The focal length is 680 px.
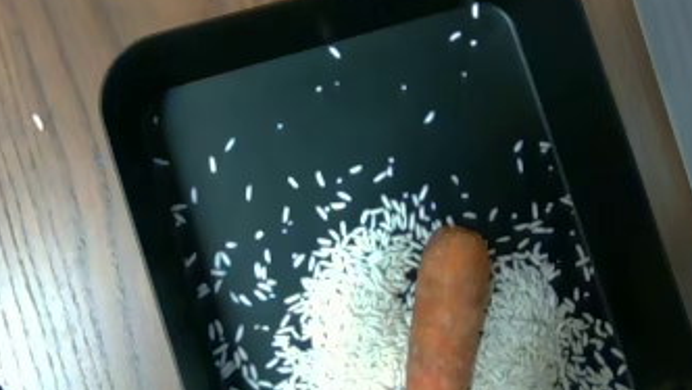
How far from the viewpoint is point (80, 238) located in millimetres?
268

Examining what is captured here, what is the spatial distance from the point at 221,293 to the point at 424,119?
0.111 meters

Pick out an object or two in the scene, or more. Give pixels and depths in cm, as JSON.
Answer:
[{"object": "carrot", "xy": [447, 366], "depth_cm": 26.1}, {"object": "rice", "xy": [334, 357], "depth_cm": 27.7}]

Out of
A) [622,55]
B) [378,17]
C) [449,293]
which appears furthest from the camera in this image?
[622,55]

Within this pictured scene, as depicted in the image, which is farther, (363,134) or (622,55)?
(622,55)

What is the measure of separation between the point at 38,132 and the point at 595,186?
230 mm

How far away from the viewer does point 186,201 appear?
0.895ft

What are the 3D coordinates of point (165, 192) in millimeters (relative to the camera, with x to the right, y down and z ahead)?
(-73, -1, 271)

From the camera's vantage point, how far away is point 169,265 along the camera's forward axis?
266 millimetres

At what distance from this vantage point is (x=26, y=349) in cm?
26.2

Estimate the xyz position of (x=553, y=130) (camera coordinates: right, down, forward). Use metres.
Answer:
(0.090, -0.028, 0.296)

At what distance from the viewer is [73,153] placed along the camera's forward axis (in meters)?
0.269

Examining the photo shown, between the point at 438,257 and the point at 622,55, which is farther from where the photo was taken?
the point at 622,55

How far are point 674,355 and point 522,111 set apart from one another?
0.118m

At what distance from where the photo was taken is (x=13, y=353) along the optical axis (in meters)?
0.261

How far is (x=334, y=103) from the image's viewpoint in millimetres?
285

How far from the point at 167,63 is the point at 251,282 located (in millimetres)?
92

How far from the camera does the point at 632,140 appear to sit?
304 mm
